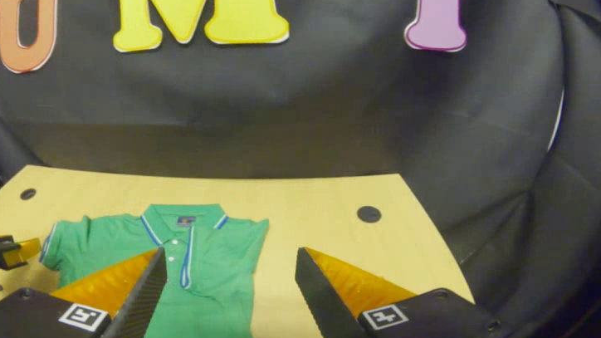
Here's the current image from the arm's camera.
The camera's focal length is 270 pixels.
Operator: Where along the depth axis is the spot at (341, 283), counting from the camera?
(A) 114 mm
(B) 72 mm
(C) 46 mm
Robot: (A) 114 mm
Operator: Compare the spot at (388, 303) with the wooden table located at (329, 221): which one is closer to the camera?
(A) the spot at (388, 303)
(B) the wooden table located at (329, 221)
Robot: (A) the spot at (388, 303)
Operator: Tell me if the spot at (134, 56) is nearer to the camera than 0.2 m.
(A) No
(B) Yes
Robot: (A) No
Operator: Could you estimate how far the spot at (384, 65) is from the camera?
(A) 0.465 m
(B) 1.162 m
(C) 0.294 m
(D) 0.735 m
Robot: (A) 0.465 m
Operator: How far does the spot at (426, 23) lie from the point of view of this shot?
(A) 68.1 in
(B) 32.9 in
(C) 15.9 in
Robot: (C) 15.9 in
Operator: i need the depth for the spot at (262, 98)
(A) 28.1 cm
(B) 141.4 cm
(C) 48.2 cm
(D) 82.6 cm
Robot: (C) 48.2 cm
